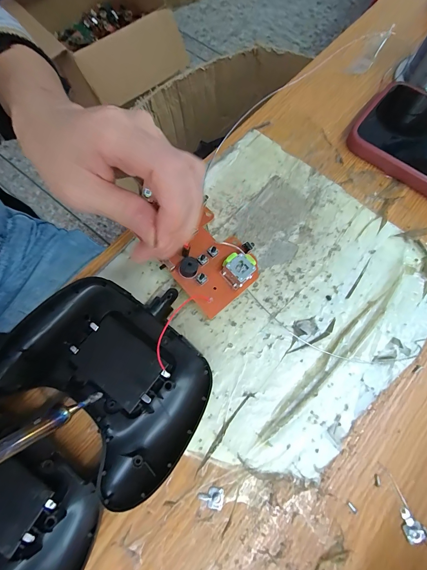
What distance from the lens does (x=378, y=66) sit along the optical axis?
0.26 meters

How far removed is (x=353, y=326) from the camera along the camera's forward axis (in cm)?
18.8

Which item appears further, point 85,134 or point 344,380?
point 344,380

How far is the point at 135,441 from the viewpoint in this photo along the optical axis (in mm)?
168

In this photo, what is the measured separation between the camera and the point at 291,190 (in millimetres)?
223

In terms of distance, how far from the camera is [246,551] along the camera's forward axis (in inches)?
6.24

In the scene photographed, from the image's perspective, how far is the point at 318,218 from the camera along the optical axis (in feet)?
0.70

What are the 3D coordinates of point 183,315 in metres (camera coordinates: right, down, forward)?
(-0.020, 0.020, 0.196)

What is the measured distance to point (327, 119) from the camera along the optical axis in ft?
0.80

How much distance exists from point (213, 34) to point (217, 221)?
1.60 m

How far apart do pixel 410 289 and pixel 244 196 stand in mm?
139

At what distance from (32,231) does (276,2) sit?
178.4cm

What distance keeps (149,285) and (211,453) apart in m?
0.11

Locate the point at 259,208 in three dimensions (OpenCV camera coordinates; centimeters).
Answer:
(3.7, -6.0, 21.8)

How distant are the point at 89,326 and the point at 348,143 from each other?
24.4 cm

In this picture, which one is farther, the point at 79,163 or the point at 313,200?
the point at 313,200

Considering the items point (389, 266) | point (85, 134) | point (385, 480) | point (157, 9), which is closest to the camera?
point (85, 134)

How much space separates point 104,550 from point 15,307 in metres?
0.24

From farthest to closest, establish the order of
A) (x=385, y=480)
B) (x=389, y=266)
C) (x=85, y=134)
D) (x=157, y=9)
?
1. (x=157, y=9)
2. (x=389, y=266)
3. (x=385, y=480)
4. (x=85, y=134)

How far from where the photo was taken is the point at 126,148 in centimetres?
12.5

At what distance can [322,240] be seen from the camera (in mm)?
209

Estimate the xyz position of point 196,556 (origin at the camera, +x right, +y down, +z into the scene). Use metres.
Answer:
(-0.009, 0.149, 0.159)
